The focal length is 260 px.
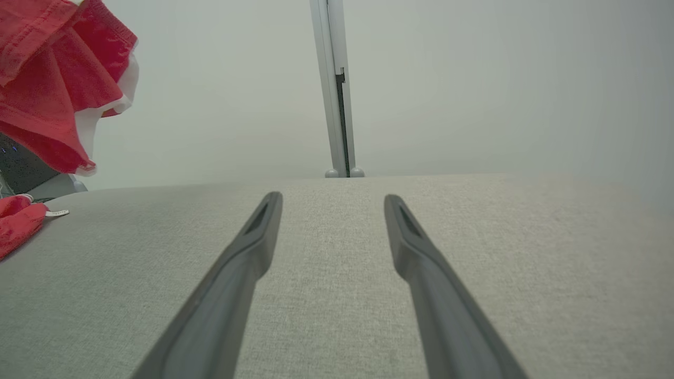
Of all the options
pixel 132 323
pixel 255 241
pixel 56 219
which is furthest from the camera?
pixel 56 219

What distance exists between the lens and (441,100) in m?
0.574

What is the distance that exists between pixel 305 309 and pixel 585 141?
71.0 cm

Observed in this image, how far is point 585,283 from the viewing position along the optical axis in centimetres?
19.5

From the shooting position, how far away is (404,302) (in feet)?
0.653

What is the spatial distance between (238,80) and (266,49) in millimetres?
105

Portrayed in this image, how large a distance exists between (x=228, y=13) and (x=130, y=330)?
623 millimetres

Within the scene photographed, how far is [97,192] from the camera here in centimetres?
50.7

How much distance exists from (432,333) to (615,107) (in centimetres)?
75.0

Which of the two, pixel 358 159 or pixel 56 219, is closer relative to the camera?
pixel 56 219

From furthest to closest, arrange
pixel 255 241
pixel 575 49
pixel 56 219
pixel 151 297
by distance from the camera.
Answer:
1. pixel 575 49
2. pixel 56 219
3. pixel 151 297
4. pixel 255 241

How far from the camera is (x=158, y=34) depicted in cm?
60.8

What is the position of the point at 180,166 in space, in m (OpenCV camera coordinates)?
(-0.481, -0.064, 0.792)

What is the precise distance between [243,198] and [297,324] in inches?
9.23

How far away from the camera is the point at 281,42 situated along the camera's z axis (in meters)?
0.574

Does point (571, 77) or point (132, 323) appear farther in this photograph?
point (571, 77)

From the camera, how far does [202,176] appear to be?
79.9 cm

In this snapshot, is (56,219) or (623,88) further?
(623,88)

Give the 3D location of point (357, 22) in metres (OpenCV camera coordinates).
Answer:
(0.044, -0.341, 0.531)

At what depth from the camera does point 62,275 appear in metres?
0.271

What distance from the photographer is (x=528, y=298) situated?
19.0cm

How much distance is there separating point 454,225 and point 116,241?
40.5 cm

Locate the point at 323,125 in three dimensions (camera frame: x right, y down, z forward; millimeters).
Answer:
(-32, -156, 653)
